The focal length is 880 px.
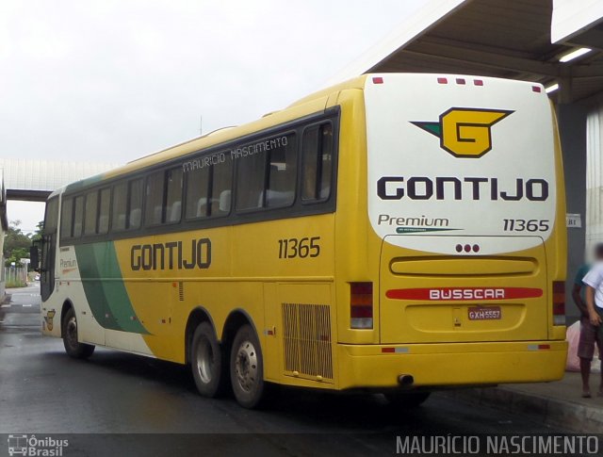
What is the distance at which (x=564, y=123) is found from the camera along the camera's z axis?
13.3 metres

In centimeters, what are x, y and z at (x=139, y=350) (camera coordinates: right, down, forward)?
(-251, 189, 1366)

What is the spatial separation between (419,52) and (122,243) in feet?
19.0

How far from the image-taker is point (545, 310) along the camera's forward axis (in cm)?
876

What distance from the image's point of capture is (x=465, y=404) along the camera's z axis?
1104 centimetres

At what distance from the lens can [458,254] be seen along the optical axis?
839 centimetres

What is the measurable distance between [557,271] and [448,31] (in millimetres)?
6237

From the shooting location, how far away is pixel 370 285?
8156 mm

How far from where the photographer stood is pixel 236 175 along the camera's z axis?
10.7 m

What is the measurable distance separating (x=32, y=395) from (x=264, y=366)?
3663 millimetres

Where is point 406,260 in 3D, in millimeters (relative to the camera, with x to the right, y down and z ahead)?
(987, 301, 8266)

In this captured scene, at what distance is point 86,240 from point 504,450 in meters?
9.89

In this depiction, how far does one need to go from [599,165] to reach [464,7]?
4603 millimetres

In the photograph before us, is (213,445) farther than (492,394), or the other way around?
(492,394)

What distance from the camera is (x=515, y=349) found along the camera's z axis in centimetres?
854

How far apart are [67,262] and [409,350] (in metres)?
10.4

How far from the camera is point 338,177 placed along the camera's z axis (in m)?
8.47

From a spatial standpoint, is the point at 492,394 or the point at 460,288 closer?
the point at 460,288

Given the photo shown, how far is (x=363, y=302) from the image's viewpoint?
321 inches

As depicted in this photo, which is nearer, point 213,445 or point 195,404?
point 213,445

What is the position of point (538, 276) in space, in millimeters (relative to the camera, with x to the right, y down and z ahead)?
(2354, 477, 8742)
